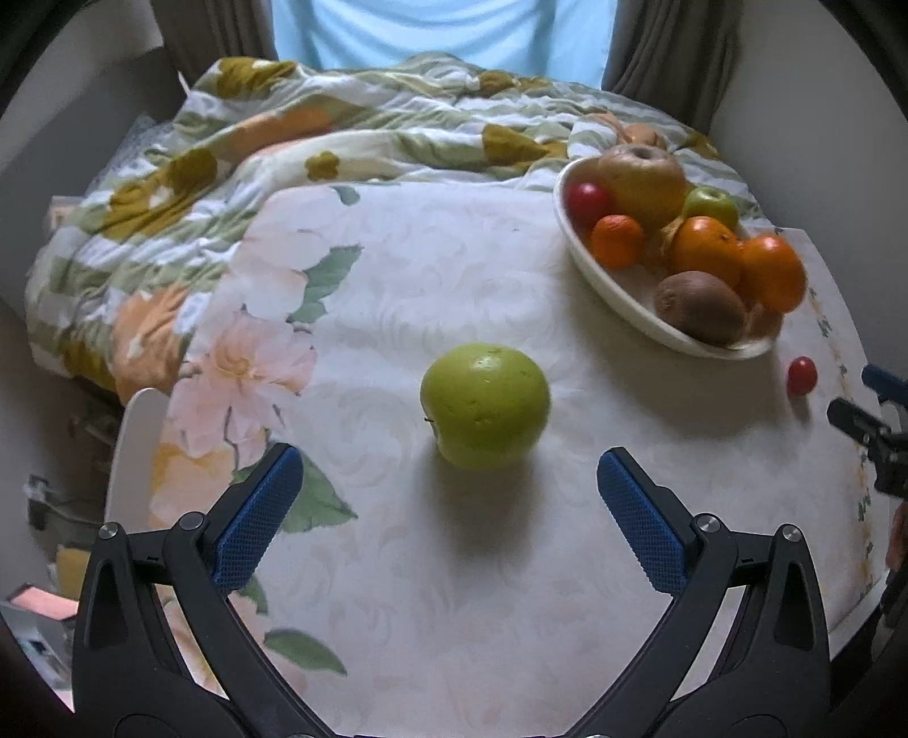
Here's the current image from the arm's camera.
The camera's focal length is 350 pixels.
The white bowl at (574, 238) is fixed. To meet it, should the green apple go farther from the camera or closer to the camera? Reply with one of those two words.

Farther.

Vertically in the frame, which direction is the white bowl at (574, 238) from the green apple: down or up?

Up.

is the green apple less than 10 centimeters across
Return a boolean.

True

